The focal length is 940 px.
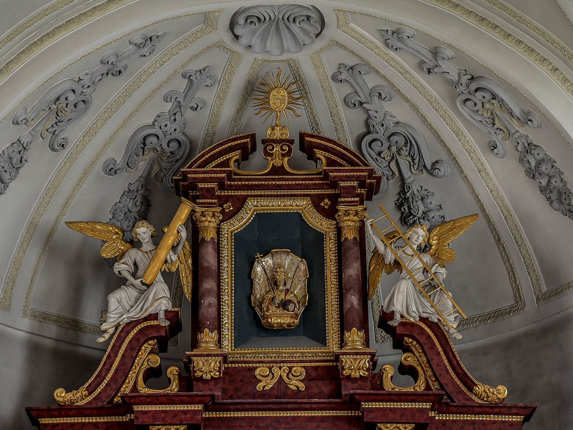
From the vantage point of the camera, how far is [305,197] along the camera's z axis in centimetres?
1214

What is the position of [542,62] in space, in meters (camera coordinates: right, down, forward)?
(2.91, -1.73, 10.72)

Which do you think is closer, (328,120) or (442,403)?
(442,403)

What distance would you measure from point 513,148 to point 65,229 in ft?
19.9

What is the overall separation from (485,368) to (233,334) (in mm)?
3618

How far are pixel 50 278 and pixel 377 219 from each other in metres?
4.44

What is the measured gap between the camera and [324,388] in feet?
36.0

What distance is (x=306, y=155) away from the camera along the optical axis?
1271 centimetres

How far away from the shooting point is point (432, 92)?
12521 mm

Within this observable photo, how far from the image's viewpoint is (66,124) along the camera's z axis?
39.8 feet

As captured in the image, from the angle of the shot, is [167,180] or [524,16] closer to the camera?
[524,16]

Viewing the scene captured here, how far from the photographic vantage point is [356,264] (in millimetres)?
11632

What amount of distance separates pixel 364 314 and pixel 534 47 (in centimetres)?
372

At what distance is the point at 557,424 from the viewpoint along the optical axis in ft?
38.2

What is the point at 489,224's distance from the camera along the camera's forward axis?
13.0 meters

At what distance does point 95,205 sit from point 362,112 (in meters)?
3.92

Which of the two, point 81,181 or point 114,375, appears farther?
point 81,181

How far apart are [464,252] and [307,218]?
2595mm

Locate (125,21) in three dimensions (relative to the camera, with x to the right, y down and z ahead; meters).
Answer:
(-1.89, -2.28, 11.09)

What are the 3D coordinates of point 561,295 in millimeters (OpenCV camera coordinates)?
(3520, 1024, 12073)

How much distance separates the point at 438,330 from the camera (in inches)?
440
